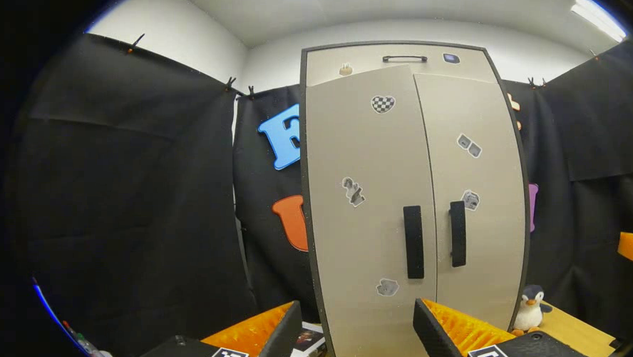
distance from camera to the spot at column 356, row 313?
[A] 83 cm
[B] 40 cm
B

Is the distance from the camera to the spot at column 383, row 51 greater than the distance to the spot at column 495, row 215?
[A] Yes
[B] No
A

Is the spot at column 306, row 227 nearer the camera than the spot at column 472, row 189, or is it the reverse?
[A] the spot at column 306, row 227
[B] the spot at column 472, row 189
B

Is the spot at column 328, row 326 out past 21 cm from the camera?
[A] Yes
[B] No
A

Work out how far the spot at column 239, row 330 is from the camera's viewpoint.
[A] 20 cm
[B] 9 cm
B

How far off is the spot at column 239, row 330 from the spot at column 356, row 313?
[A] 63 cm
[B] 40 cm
B

